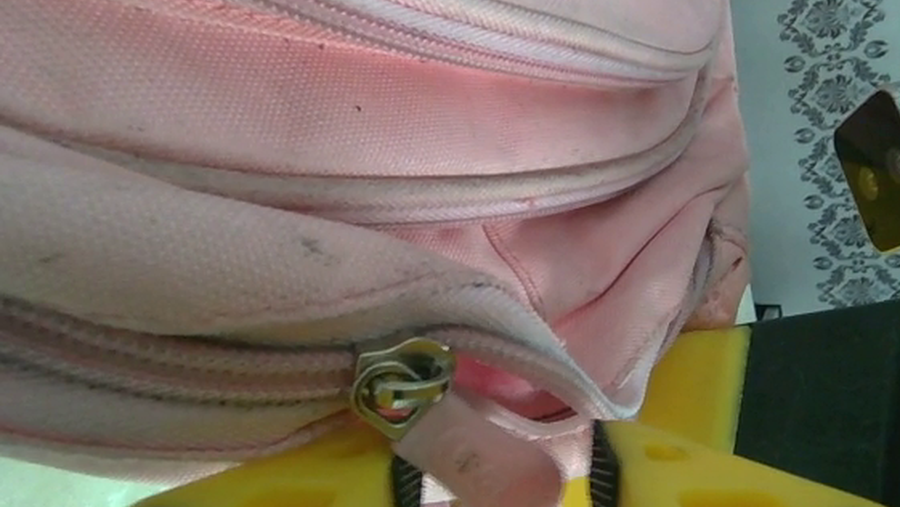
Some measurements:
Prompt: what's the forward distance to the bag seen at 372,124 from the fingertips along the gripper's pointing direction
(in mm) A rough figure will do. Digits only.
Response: 24

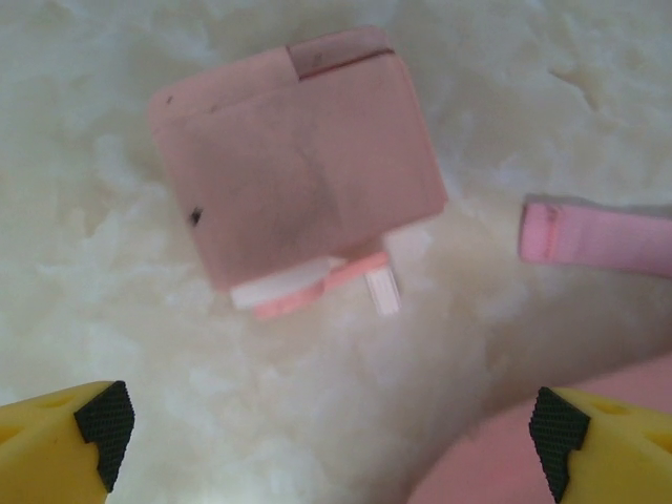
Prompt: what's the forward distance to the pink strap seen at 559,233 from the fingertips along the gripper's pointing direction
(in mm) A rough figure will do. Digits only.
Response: 101

